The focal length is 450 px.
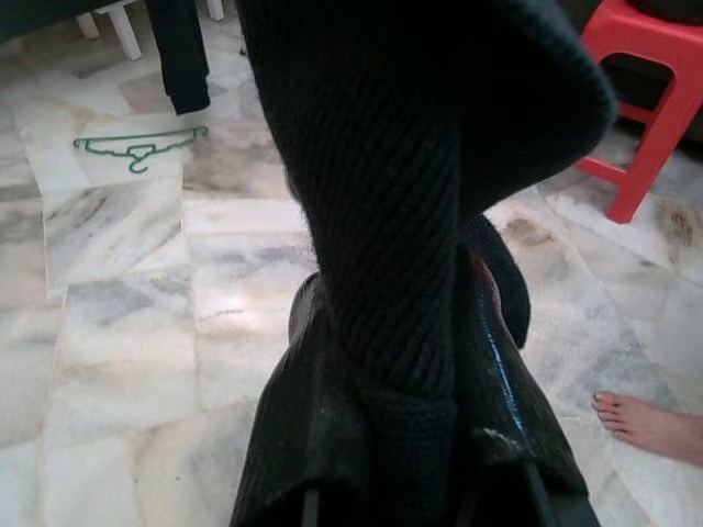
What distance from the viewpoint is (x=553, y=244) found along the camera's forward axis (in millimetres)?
1086

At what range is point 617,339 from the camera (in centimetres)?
94.0

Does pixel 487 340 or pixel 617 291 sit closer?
pixel 487 340

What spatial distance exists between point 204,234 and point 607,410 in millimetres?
937

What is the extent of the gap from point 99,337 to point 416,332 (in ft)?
3.346

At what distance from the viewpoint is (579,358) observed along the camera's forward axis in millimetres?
912

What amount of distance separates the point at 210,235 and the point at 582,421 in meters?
0.886

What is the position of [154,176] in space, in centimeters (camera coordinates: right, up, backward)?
(-52.9, 23.0, -119.1)

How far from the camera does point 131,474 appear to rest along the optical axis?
0.770 m

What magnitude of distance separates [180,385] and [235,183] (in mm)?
544

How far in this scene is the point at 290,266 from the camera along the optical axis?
3.353ft

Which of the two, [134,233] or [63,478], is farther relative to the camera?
[134,233]

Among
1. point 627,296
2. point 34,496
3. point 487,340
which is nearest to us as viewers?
point 487,340

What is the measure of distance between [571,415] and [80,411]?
3.010 ft

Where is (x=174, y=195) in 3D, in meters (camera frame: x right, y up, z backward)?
(-0.460, 0.171, -1.150)

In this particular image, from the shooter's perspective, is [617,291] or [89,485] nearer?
[89,485]

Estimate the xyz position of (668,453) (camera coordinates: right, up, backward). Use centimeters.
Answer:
(56.2, -34.2, -79.7)

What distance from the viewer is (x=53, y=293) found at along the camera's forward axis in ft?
3.200

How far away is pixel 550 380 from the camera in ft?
2.899

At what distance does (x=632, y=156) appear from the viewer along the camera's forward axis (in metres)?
1.256

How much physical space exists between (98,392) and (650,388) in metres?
1.071

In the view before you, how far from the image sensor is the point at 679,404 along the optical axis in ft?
2.833

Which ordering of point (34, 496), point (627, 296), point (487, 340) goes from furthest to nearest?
point (627, 296) > point (34, 496) > point (487, 340)
